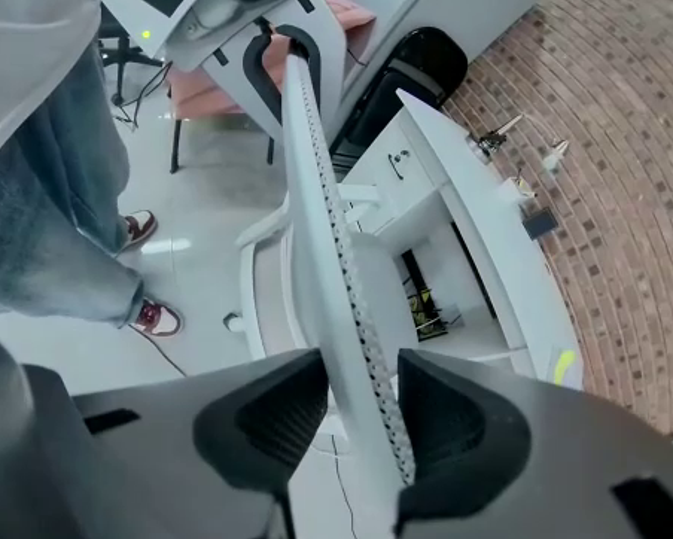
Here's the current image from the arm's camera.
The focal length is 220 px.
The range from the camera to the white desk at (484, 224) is 509 mm.
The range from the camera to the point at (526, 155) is 717 mm.
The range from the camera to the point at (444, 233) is 1044 mm.
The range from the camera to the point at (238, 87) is 120 mm.
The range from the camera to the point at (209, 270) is 869 mm.
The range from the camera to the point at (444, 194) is 586 mm.
